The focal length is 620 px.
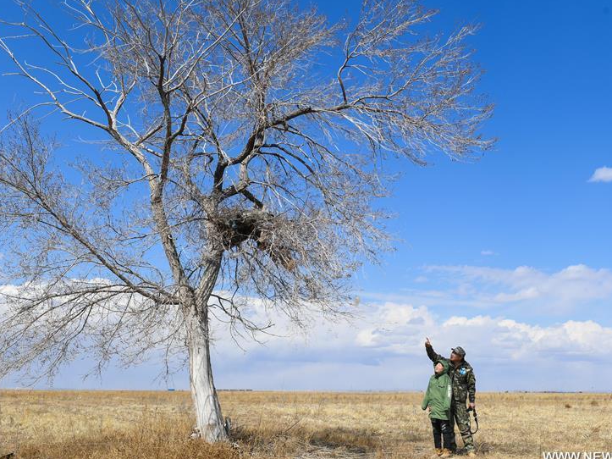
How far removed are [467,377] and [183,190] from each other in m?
6.30

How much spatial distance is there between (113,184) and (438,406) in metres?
7.03

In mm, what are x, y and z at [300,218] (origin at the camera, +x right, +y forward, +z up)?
(-85, 10055, 187)

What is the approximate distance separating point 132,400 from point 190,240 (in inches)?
1257

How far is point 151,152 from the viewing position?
1138cm

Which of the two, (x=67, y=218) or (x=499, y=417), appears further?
(x=499, y=417)

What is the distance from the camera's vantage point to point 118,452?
342 inches

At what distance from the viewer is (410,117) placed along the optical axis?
11.1 meters

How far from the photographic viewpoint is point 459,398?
1150 centimetres

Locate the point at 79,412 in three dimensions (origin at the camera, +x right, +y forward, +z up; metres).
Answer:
(-9.41, 25.34, -7.60)

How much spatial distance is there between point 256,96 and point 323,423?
12.1 meters

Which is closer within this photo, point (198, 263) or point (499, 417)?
point (198, 263)

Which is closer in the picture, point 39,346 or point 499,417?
point 39,346

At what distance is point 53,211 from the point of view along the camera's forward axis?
394 inches

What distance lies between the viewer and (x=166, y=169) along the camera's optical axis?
10.3 meters

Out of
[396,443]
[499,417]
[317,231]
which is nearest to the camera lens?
[317,231]

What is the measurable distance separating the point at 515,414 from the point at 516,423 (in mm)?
5068

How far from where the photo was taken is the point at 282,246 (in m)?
10.5

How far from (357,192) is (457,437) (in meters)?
7.60

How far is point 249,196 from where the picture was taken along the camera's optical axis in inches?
449

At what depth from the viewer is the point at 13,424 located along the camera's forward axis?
19.6 m

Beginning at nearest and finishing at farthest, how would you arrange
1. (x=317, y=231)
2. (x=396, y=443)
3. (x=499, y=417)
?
(x=317, y=231)
(x=396, y=443)
(x=499, y=417)

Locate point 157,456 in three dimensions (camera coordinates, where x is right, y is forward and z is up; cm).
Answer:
(-203, 839, -310)
